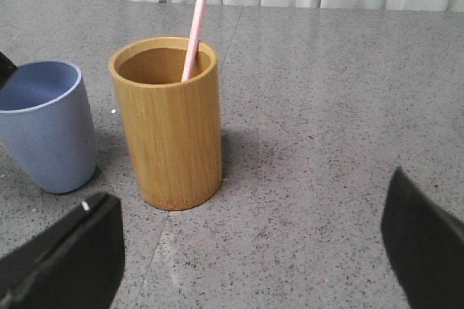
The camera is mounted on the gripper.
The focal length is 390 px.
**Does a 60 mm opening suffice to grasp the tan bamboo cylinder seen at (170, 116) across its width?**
No.

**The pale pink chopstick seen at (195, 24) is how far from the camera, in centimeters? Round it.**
Roughly 31 cm.

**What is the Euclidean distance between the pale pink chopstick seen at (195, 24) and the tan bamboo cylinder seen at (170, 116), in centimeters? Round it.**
Roughly 8 cm.

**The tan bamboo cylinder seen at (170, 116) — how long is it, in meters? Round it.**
Roughly 0.15 m.

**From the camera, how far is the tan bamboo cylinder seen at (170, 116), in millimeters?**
Roughly 287 mm.

